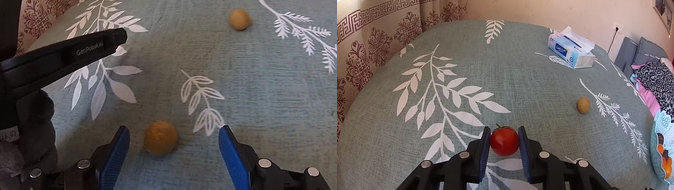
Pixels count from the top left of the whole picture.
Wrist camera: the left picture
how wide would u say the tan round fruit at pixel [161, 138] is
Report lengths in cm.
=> around 2.6 centimetres
